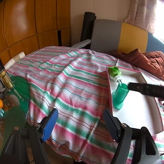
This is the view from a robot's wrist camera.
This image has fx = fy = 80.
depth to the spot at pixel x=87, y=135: 14 centimeters
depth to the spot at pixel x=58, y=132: 15 centimeters
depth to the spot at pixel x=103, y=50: 96 centimeters
